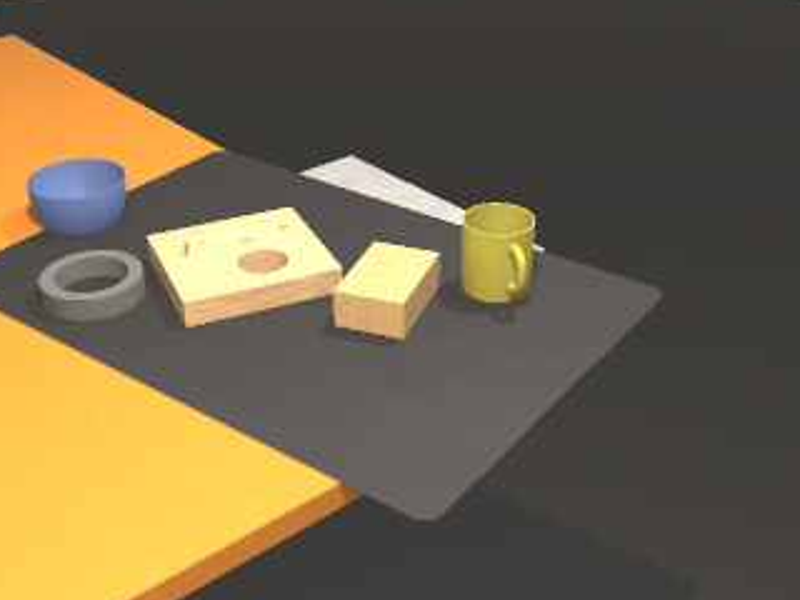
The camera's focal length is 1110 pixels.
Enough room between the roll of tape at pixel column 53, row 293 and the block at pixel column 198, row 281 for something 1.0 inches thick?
no
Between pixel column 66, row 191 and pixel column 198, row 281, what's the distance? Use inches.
12.4
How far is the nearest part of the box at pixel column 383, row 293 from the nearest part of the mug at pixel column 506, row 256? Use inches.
0.9
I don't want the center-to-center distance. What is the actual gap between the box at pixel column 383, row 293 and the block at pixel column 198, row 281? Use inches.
0.7
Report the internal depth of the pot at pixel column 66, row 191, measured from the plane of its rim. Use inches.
1.9
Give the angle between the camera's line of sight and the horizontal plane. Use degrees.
31
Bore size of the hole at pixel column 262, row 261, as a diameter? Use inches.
2.1
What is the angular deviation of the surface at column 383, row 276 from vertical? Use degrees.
90
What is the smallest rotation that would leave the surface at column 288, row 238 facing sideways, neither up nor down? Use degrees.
89
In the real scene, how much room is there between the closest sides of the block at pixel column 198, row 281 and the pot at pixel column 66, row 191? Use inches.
3.4
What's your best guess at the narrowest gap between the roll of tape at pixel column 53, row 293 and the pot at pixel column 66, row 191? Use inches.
3.1
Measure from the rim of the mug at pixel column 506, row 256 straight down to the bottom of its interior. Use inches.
2.9
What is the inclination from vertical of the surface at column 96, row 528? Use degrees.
90
